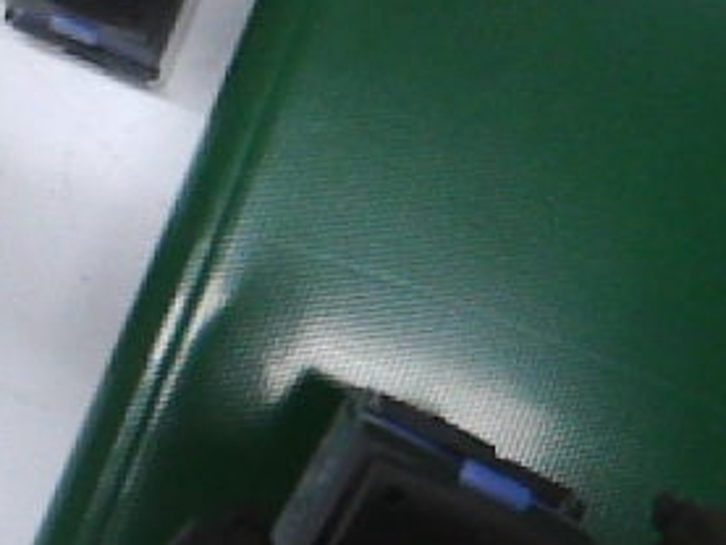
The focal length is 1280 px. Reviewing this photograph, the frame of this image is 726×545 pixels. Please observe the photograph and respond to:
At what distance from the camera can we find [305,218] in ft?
0.638

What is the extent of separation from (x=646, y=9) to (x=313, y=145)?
0.057 meters

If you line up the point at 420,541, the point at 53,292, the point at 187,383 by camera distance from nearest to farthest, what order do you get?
1. the point at 420,541
2. the point at 187,383
3. the point at 53,292

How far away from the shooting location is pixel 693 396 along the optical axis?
200 millimetres

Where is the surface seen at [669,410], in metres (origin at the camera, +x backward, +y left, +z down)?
(-0.199, -0.048, 0.022)

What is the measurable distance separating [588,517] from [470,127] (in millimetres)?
63

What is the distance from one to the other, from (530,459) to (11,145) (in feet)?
0.408

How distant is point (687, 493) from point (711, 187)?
4.9 cm

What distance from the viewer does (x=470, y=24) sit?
0.198m

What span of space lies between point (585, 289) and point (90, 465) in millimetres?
79

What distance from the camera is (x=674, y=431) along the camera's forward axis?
0.653 ft

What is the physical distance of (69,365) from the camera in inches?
10.10

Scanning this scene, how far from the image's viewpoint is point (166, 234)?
0.646 ft

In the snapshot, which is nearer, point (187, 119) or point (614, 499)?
point (614, 499)

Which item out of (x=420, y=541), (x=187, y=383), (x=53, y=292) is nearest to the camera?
(x=420, y=541)

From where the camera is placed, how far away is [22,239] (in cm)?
25.7

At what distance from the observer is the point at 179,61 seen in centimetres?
26.1

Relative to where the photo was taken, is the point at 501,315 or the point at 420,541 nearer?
the point at 420,541

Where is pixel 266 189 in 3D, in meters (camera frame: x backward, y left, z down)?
(-0.194, 0.014, -0.012)

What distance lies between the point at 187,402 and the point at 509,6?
78 mm

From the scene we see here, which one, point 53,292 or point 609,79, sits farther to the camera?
point 53,292

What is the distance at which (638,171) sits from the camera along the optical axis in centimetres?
20.0

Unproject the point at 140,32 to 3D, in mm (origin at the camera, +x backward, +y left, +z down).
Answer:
(-225, 38, -41)
